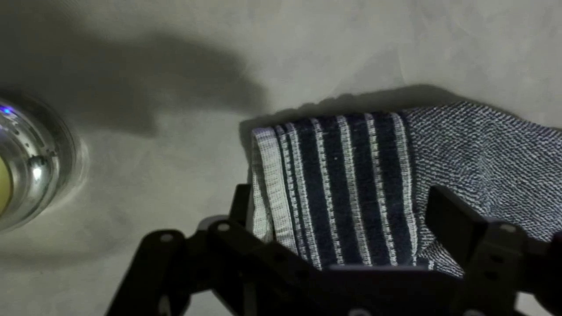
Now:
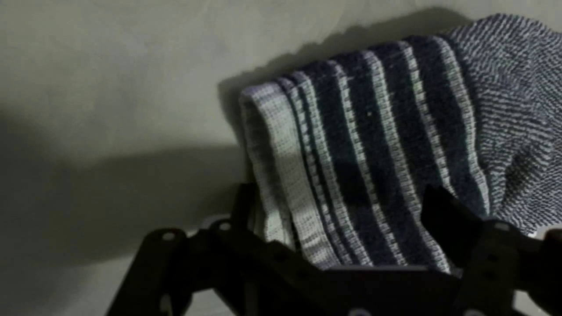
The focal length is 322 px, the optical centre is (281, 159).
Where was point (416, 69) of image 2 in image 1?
[374, 135]
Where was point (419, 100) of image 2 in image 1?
[373, 156]
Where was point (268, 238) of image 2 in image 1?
[254, 222]
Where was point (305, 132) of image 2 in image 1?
[288, 162]
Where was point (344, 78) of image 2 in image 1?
[320, 132]
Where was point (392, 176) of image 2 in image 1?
[346, 203]
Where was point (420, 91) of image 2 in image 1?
[375, 150]
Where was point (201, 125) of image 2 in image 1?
[225, 145]
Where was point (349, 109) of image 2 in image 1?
[322, 152]
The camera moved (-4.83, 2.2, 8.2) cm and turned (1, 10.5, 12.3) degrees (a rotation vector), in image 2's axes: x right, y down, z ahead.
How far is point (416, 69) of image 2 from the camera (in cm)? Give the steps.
Same point in image 1: (374, 135)
Lens distortion: small
Without the rotation = (374, 135) rotated by (-1, -10.5, -12.3) degrees = (307, 129)
Parallax in x = 307 - 416 = -109 px
Pixels from centre = 307 - 281 = 26 px
Depth = (focal length * move right - pixels from centre * move ahead) / parallax = (322 * (-4.83) - 26 * 8.2) / (-109) = (-1555.26 - 213.2) / (-109) = -1768.46 / (-109) = 16.2 cm
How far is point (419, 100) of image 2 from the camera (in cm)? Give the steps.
Same point in image 1: (373, 156)
Lens distortion: small
Without the rotation = (373, 156) rotated by (-1, -10.5, -12.3) degrees = (310, 149)
Parallax in x = 310 - 419 = -109 px
Pixels from centre = 310 - 281 = 29 px
Depth = (focal length * move right - pixels from centre * move ahead) / parallax = (322 * (-4.83) - 29 * 8.2) / (-109) = (-1555.26 - 237.8) / (-109) = -1793.06 / (-109) = 16.5 cm
